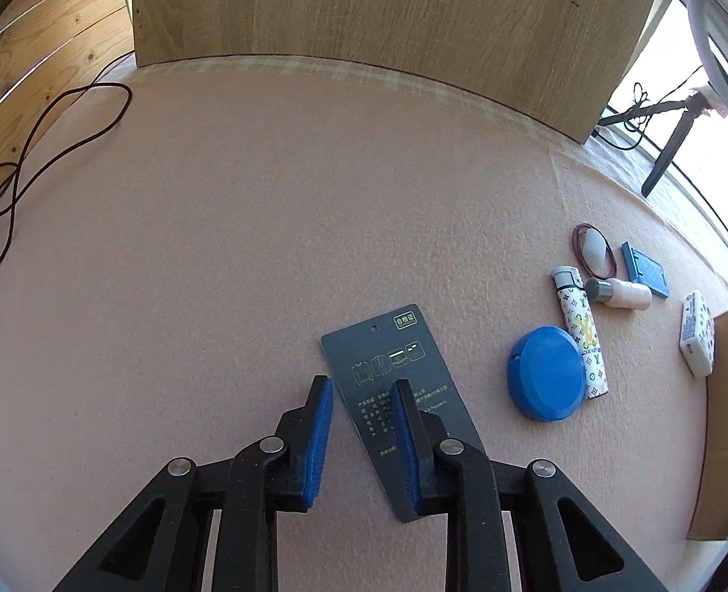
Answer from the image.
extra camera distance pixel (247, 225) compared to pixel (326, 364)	2.2cm
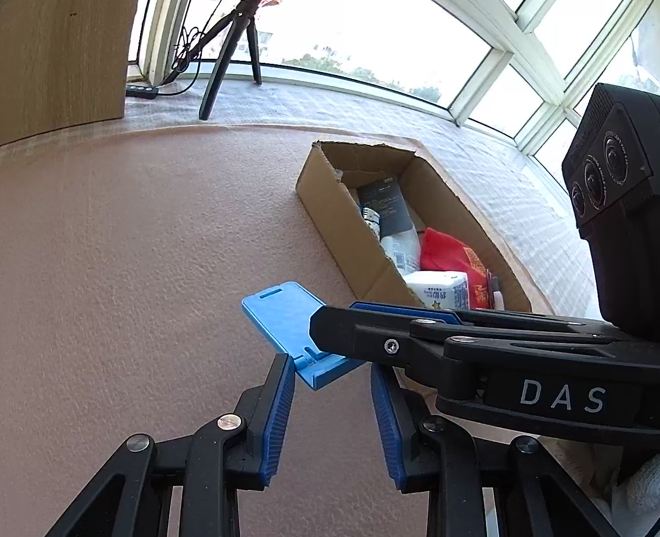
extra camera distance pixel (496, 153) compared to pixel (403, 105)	19.7cm
